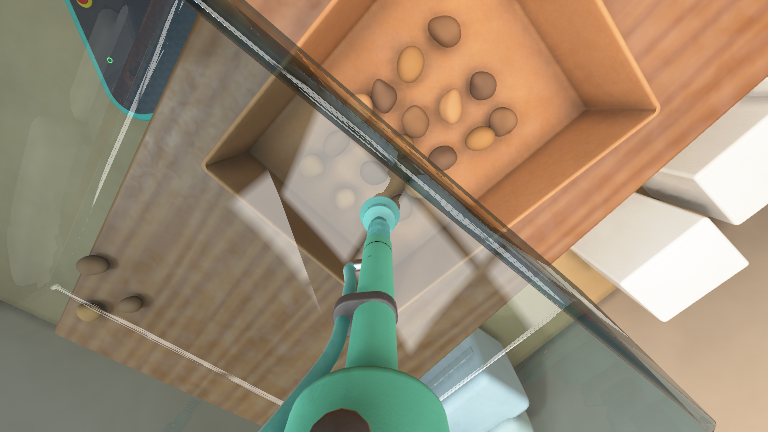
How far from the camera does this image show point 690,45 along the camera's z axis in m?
0.512

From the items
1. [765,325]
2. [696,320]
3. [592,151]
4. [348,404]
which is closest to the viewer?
[348,404]

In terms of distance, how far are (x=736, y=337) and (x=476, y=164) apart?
1.408 m

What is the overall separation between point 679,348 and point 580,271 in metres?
0.459

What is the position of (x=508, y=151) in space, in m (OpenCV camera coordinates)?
(0.254, -0.132, 0.572)

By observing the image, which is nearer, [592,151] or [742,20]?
[592,151]

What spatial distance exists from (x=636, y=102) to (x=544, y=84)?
151mm

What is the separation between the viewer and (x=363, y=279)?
0.134 meters

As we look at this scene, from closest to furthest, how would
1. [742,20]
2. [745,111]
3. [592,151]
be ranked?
[592,151], [742,20], [745,111]

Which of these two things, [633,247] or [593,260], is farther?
[593,260]

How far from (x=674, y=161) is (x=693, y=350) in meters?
0.797

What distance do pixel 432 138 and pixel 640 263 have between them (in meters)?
1.022

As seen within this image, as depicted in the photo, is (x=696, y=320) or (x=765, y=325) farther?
(x=696, y=320)

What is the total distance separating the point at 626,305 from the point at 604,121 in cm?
147.3

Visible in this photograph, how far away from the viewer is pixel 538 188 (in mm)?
476

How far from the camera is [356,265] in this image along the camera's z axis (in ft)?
0.515

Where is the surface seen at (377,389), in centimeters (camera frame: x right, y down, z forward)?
(-0.2, 4.0, 6.5)

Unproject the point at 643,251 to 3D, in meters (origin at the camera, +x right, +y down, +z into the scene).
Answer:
(0.969, 0.133, 1.048)

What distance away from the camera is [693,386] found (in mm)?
1106

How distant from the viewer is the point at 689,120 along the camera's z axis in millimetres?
560

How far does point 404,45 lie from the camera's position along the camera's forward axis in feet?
1.647

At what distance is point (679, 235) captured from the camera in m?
0.982

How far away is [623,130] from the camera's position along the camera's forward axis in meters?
0.424
